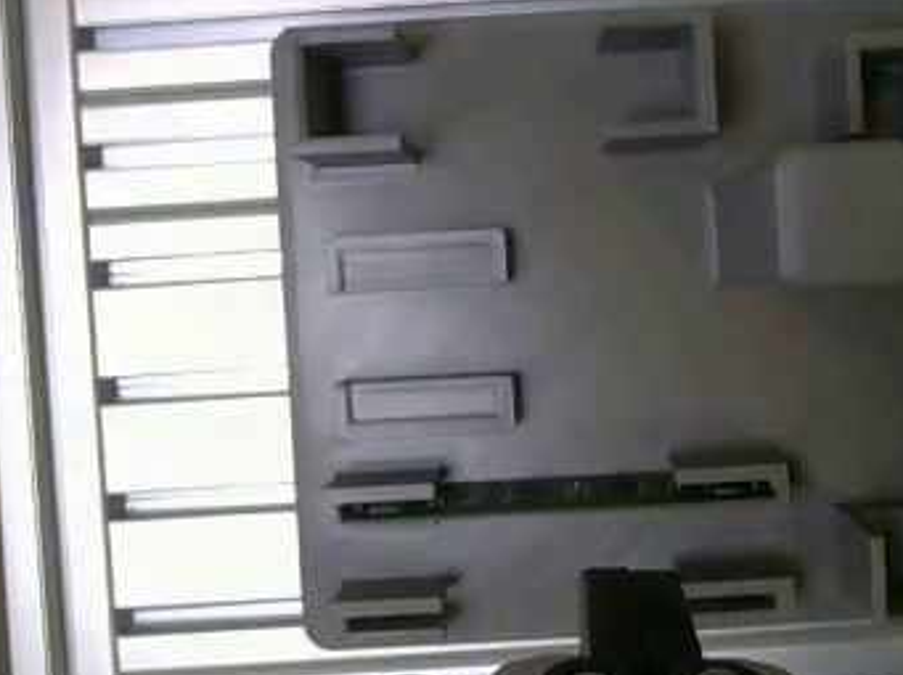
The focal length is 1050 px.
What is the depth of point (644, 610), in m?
0.132
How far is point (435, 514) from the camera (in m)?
0.324
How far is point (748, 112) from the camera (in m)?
0.344
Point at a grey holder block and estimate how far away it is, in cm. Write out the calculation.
Pixel: (427, 258)
Edges: (326, 267), (506, 255)
Size in the image = sqrt((506 - 326)**2 + (267 - 255)**2) = 180 px
Real size ~ 5.8 cm
Depth = focal length * real size / size in the image = 1050 * 5.8 / 180 = 33.8 cm
